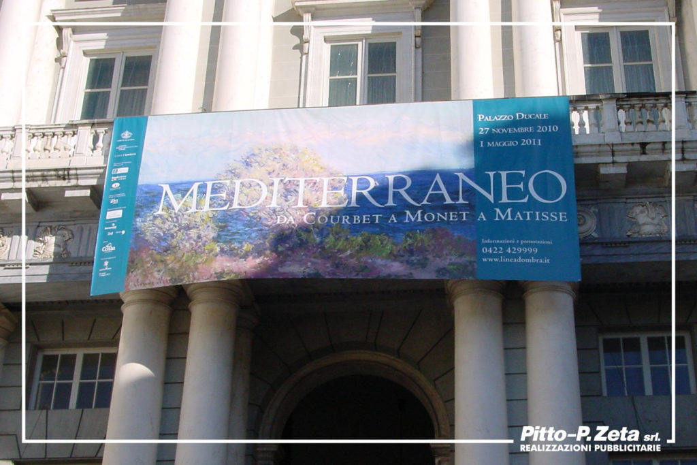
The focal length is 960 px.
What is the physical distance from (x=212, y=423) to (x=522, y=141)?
6.53 metres

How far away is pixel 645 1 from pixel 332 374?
9.40m

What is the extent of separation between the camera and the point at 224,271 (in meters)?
14.9

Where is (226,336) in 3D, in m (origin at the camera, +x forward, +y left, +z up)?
(15.56, 1.98, -1.68)

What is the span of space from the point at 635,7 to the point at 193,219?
9.64 m

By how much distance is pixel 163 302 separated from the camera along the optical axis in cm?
1602

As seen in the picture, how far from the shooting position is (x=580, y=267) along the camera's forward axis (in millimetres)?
14102

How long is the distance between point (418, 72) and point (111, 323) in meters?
7.56

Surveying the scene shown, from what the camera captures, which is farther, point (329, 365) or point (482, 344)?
point (329, 365)

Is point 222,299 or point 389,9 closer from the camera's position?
point 222,299

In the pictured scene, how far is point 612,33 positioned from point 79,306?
11394 mm

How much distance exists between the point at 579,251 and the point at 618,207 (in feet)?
5.33

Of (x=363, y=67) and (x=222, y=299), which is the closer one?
(x=222, y=299)

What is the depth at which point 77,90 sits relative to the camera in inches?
775

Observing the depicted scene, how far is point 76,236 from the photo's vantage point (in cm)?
1697

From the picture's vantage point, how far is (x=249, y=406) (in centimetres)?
1717

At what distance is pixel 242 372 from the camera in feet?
54.4

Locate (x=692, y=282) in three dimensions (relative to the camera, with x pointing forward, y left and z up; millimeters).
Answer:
(16312, -5835, -843)

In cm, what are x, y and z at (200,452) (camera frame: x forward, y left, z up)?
(1450, 223, -331)

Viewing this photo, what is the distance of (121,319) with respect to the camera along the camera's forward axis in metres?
18.2

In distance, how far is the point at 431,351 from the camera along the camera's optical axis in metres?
17.3
